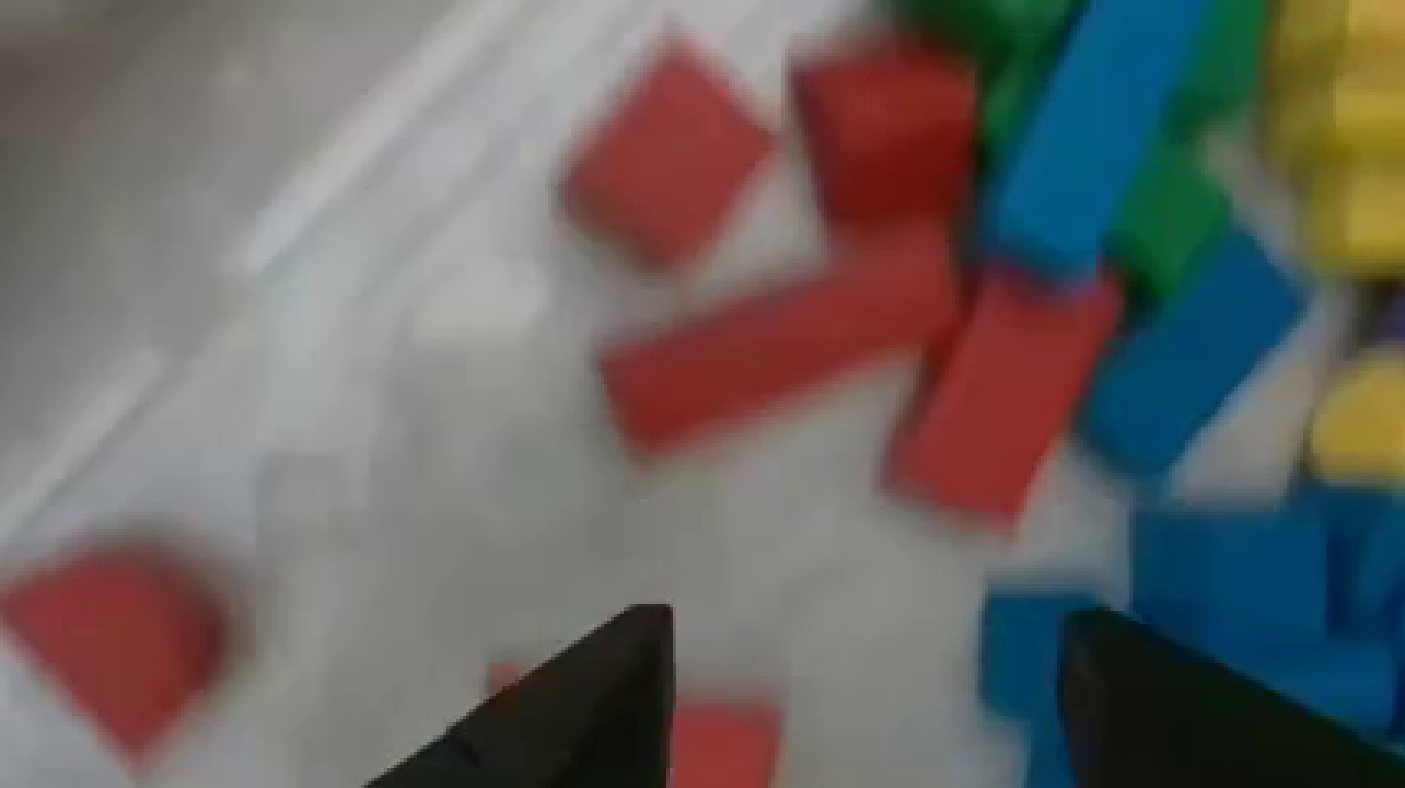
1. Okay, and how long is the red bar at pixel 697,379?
7.6 cm
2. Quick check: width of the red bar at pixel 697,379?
2.1 cm
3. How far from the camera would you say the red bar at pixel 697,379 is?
20.9 cm
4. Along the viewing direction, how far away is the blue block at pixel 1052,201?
21.1 cm
